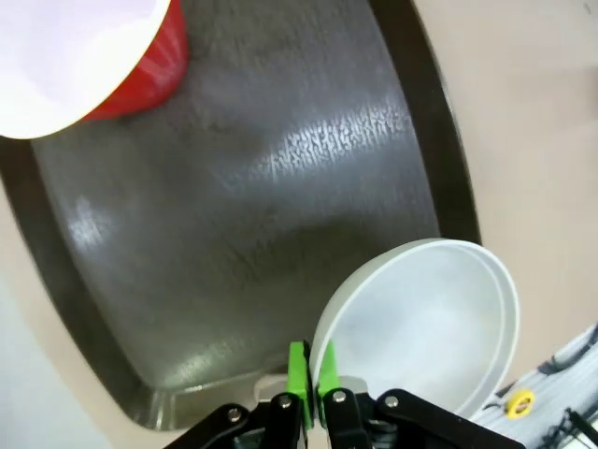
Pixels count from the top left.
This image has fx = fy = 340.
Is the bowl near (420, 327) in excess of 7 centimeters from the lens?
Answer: yes
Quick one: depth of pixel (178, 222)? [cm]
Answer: approx. 20 centimeters
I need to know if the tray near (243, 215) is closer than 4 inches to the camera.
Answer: no
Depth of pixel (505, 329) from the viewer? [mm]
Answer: approx. 143 millimeters
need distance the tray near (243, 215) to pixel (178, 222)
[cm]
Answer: approx. 4 centimeters
